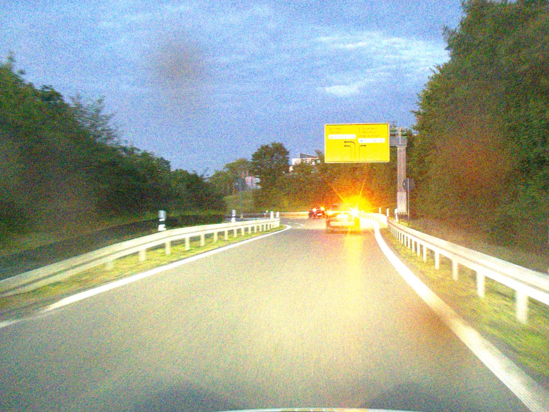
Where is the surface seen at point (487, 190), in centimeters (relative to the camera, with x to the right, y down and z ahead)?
(1006, -69, 2576)

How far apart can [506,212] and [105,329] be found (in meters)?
19.4

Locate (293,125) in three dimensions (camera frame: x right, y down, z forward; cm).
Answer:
(181, -725, 5237)

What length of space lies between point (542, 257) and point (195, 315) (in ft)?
48.0

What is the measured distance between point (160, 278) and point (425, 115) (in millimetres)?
30143

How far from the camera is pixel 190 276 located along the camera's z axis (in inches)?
455

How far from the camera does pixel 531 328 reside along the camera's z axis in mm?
6589

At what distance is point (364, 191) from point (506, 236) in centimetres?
5256

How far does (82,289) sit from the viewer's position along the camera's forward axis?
9873 mm

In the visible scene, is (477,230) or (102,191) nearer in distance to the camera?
(102,191)

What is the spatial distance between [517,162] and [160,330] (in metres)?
17.3

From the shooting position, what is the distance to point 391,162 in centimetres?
6319

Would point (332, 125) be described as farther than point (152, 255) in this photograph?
Yes

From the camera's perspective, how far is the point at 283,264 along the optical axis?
13810 mm

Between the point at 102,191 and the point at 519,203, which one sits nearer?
the point at 519,203

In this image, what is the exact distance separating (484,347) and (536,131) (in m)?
15.9

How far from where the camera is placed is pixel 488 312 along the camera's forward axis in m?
7.60

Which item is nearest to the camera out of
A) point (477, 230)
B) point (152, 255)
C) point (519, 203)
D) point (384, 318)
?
point (384, 318)

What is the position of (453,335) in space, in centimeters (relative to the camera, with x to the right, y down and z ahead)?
(208, 144, 638)

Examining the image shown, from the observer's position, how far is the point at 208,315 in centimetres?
742

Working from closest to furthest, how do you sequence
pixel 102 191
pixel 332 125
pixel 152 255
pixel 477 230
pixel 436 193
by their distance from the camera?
pixel 152 255 < pixel 102 191 < pixel 477 230 < pixel 436 193 < pixel 332 125

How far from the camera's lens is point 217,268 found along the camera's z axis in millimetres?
13063

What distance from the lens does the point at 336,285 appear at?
10195mm
